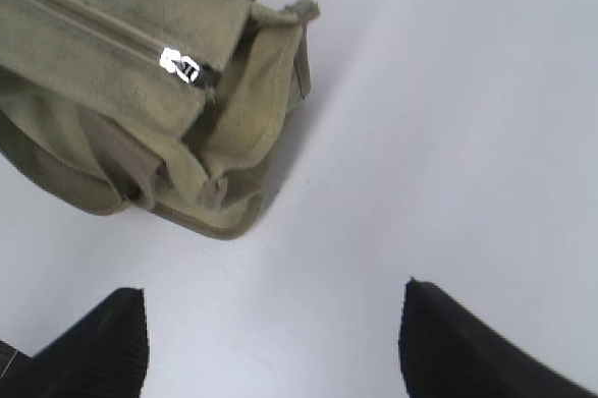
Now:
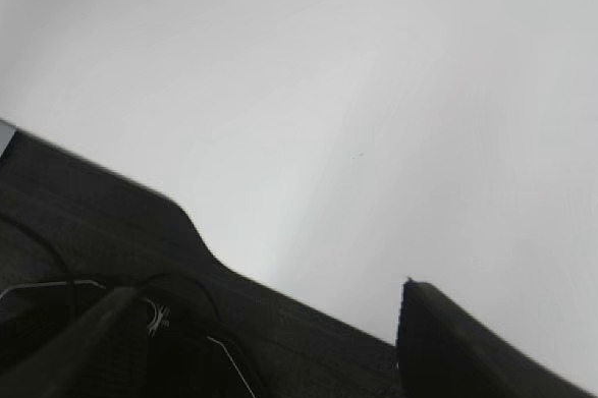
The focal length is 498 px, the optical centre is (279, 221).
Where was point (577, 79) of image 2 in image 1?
hidden
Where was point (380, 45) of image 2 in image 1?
[367, 343]
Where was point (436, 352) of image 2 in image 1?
on the gripper
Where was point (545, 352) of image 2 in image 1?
out of view
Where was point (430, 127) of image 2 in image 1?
out of view
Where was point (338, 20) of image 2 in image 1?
[335, 316]
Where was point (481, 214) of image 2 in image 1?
out of view
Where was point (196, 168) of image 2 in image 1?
out of view
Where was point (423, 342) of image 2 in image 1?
on the gripper
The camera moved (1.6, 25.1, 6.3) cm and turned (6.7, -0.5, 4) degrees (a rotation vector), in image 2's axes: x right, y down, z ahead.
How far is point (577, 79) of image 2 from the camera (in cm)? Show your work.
In image 1: hidden, so can't triangulate
Estimated depth ~ 30.7 cm
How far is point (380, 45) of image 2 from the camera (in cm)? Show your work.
In image 1: (367, 343)
Lens distortion: small
Corrected for the turn = (367, 343) rotated by (-6.7, 0.5, -4) degrees = (385, 400)
Parallax in y = 400 - 45 = 355 px
Pixels from centre = 400 - 221 = 179 px
Depth = (focal length * move down - pixels from centre * move ahead) / parallax = (498 * 25.1 - 179 * 6.3) / 355 = (12499.8 - 1127.7) / 355 = 11372.1 / 355 = 32.0 cm
